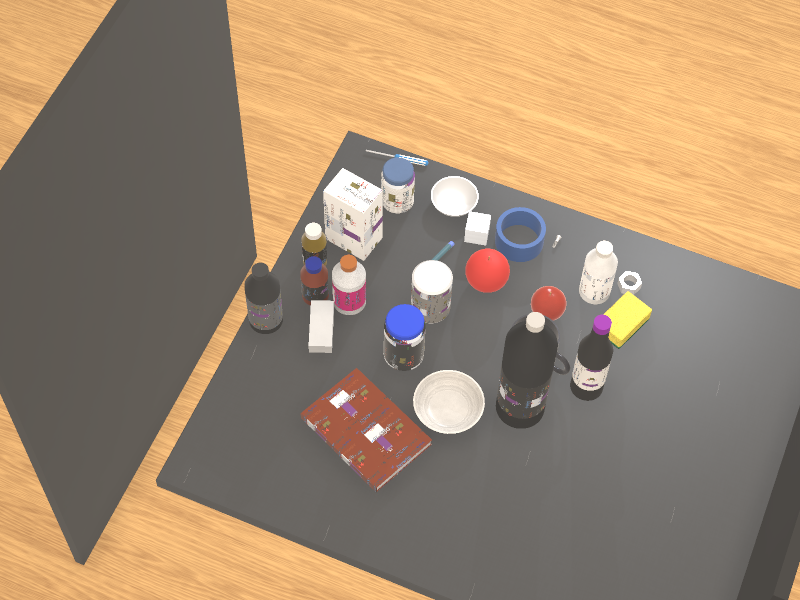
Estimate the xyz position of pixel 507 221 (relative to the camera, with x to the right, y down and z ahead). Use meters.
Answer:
(0.205, -0.150, 2.958)

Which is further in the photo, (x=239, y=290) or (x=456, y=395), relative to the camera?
(x=239, y=290)

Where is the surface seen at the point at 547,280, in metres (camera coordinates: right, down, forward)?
(0.278, -0.037, 2.919)

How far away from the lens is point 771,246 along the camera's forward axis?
373.4 cm

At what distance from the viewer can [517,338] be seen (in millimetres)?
2551

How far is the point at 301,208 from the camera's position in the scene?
148.45 inches

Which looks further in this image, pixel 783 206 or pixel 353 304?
pixel 783 206

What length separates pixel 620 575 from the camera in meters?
2.621

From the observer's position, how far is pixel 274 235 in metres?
3.729

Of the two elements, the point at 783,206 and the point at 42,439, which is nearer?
the point at 42,439

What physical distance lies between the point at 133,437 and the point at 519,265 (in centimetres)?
94.8

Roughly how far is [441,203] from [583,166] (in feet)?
3.078

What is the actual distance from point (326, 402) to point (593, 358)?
48.0cm

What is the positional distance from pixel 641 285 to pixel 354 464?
2.152ft

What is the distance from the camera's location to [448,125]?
3906 mm

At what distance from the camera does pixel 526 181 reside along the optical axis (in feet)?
12.538

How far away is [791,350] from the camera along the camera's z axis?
2.849m
